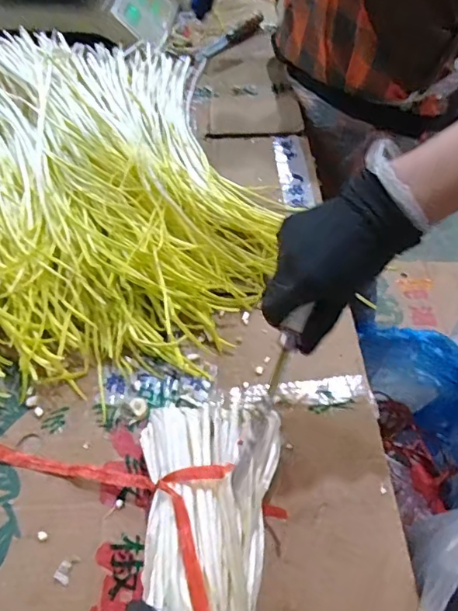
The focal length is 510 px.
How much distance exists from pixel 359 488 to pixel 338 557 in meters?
0.06

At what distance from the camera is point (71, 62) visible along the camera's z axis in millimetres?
715

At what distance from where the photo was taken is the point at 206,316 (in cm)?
52.6

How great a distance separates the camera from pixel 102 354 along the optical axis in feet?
1.65

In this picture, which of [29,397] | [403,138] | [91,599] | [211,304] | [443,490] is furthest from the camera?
[443,490]

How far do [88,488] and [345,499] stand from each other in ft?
0.70

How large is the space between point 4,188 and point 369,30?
503mm

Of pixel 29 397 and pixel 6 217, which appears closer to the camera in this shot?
pixel 29 397

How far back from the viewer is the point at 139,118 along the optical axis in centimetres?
70.2

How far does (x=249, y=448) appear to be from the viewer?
0.41m

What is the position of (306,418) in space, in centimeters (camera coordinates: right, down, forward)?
(7.2, 10.4, 47.3)

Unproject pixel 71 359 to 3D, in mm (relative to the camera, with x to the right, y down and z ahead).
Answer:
(-154, 52, 504)

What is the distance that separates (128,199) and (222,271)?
0.13 m

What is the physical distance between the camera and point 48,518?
0.42 m

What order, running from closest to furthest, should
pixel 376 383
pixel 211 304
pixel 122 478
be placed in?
pixel 122 478, pixel 211 304, pixel 376 383

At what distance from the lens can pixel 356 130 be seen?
0.76 m

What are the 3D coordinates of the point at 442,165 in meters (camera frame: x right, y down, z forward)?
(0.142, -0.093, 0.329)

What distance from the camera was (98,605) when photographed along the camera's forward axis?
38.1 centimetres

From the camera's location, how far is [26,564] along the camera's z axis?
396mm

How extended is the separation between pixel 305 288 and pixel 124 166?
1.044 feet

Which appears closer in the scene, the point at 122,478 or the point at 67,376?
the point at 122,478

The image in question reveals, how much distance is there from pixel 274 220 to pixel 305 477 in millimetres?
297

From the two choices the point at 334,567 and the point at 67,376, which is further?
the point at 67,376
